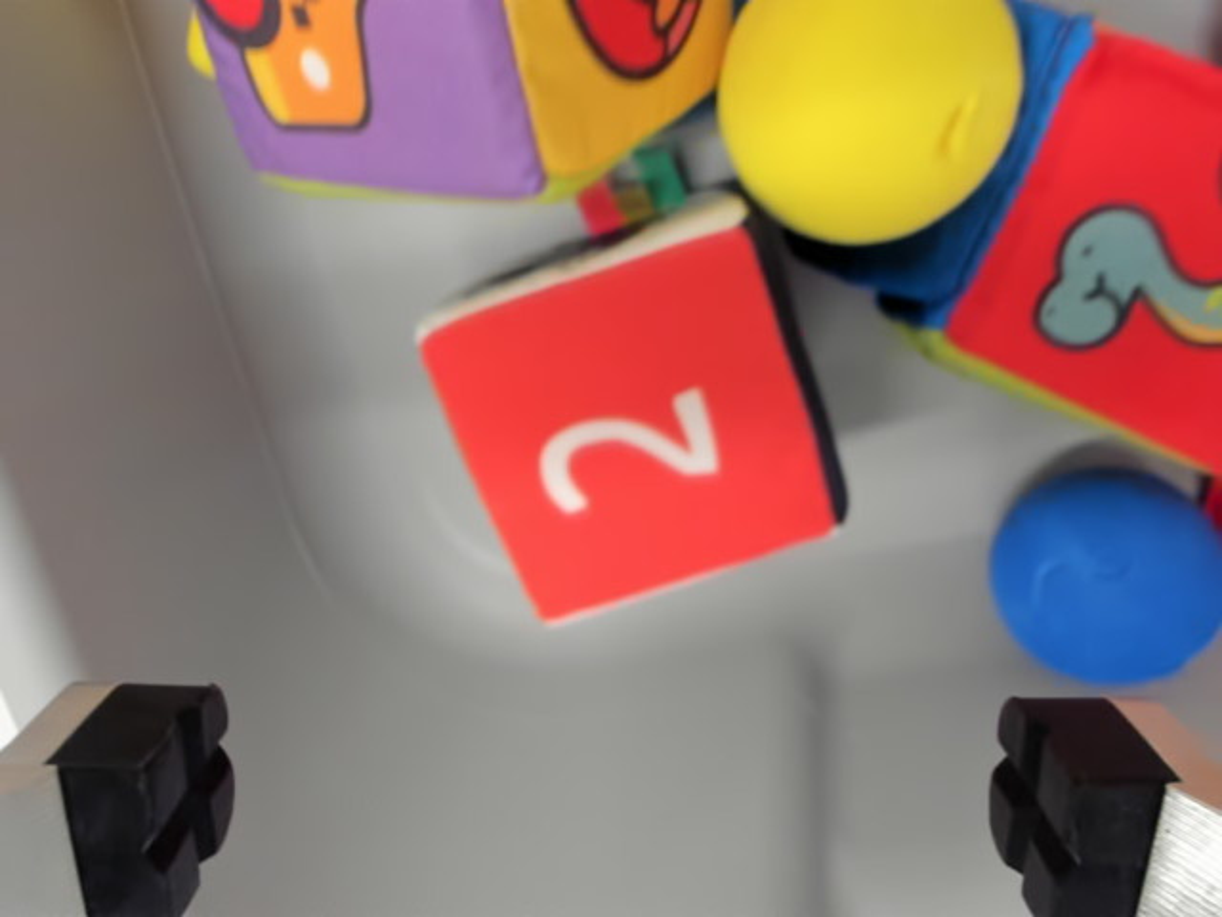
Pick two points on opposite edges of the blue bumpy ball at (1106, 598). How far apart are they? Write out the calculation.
Actual size ~ 5.7 cm
Opposite edges: (1106, 472), (1106, 682)
Apparent size = 682 - 472 = 210 px
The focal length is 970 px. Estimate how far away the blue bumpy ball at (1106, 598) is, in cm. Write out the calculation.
Depth = focal length * actual size / apparent size = 970 * 5.7 / 210 = 26.3 cm
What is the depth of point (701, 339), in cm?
20.9
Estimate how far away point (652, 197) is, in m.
0.27
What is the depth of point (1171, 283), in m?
0.20
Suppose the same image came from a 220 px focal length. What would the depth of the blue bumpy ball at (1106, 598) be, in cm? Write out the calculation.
Depth = focal length * actual size / apparent size = 220 * 5.7 / 210 = 6.0 cm
